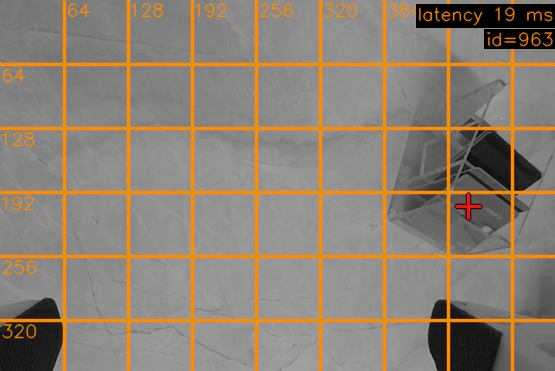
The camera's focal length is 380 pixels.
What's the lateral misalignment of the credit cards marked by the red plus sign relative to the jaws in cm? Right 18.3 cm.
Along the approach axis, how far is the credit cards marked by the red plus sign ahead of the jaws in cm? 19.3 cm.
